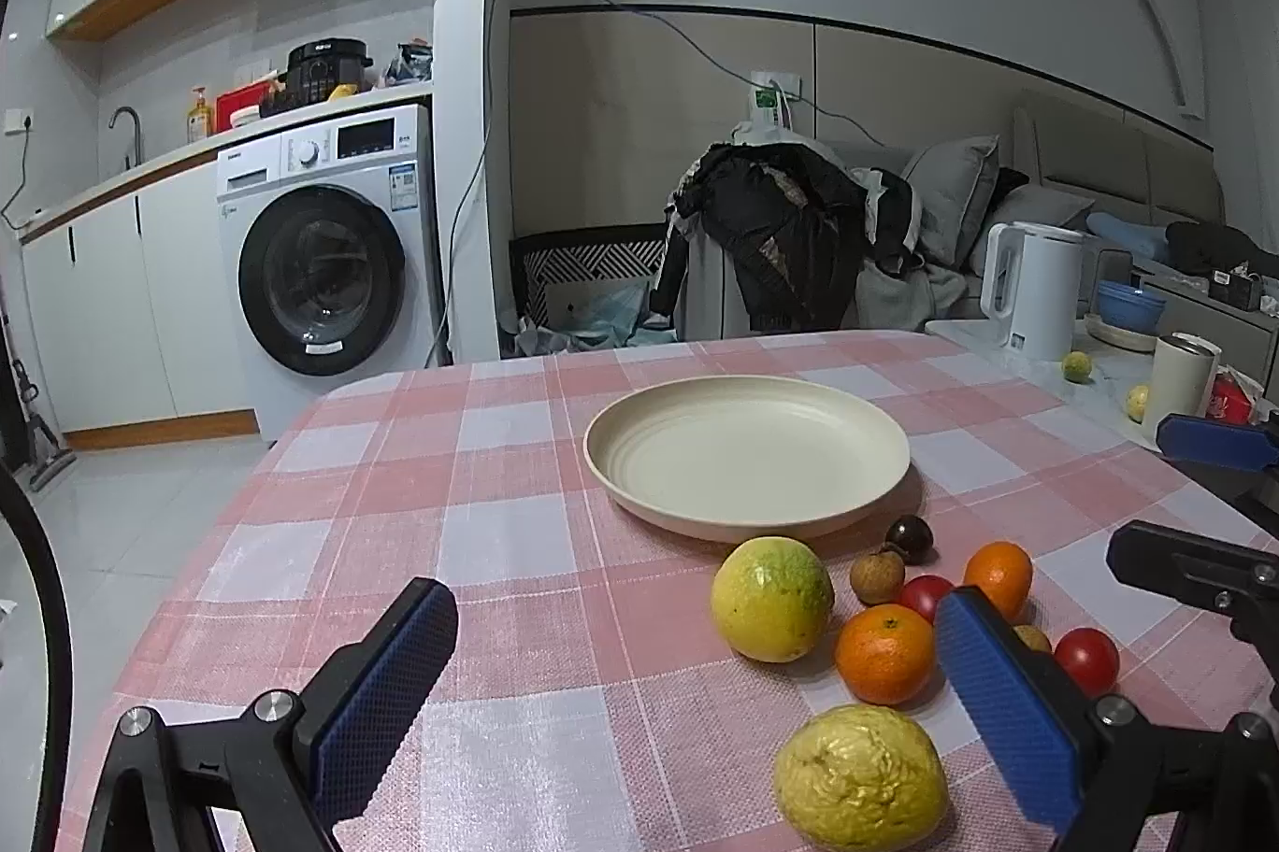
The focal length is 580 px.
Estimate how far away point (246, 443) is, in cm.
132.5
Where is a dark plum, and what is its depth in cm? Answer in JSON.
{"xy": [908, 534], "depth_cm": 26.4}
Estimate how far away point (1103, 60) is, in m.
1.80
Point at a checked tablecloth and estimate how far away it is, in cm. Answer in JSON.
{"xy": [487, 488], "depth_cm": 33.9}
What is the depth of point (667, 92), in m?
1.62
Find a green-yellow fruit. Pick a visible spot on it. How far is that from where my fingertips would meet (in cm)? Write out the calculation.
Where the fingertips would meet: pixel (694, 567), depth ≈ 13.1 cm
Green-yellow fruit: pixel (772, 600), depth ≈ 20.1 cm
Ahead = object depth - fingertip depth = 20.1 - 13.1 = 7.0 cm
Right of the fingertips ≈ 2.8 cm
Down from the fingertips ≈ 3.2 cm
Total distance = √(ahead² + right² + down²) = √(7.0² + 2.8² + 3.2²) = 8.2 cm
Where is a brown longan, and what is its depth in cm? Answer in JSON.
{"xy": [877, 576], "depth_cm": 23.6}
